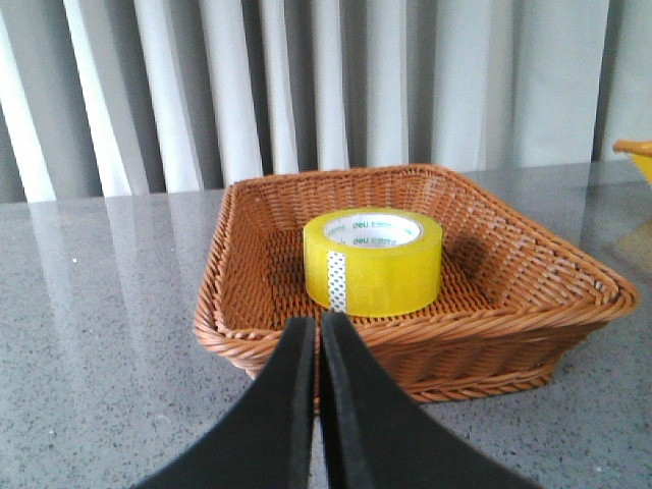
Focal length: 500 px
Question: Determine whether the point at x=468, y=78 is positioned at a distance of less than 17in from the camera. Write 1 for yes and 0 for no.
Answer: 0

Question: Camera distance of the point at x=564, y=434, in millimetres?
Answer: 262mm

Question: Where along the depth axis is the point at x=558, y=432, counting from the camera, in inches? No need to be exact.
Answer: 10in

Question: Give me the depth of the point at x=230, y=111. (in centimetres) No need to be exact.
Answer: 72cm

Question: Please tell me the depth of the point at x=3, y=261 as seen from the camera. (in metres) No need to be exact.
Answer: 0.53m

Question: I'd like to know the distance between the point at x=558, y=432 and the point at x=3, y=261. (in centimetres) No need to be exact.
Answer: 53cm

